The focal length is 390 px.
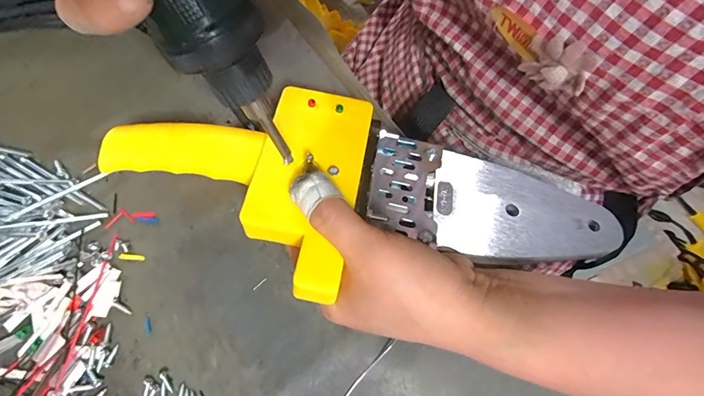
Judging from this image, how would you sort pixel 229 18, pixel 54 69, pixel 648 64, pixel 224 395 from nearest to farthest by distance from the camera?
1. pixel 229 18
2. pixel 648 64
3. pixel 224 395
4. pixel 54 69

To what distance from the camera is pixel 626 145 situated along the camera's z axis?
203 mm

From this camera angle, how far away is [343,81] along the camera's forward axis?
30.6cm

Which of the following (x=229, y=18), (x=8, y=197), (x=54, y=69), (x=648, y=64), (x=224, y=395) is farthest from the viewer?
(x=54, y=69)

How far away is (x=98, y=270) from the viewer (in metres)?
0.26

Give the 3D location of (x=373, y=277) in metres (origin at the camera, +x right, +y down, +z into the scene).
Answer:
(0.010, 0.037, 0.182)

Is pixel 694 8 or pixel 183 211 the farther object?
pixel 183 211

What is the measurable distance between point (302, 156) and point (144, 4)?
4.41 inches

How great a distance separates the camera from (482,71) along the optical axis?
264mm

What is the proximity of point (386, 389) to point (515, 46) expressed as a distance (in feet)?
0.70

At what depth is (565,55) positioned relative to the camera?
7.20 inches

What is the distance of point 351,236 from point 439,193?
82 mm

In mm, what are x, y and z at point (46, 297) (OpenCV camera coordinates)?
(-197, 65, 251)

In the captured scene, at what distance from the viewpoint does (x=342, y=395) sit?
0.784 feet

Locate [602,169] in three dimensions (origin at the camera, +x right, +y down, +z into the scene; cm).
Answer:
(16.6, -1.9, 25.7)

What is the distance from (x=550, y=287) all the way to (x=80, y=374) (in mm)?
281

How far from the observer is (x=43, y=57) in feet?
0.99

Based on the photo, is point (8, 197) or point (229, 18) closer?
point (229, 18)

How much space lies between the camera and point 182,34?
0.459 ft

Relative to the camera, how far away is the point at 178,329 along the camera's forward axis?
0.25 m

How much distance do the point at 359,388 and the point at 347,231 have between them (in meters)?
0.12

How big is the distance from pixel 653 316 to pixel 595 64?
0.12 metres

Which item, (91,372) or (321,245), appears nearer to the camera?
(321,245)
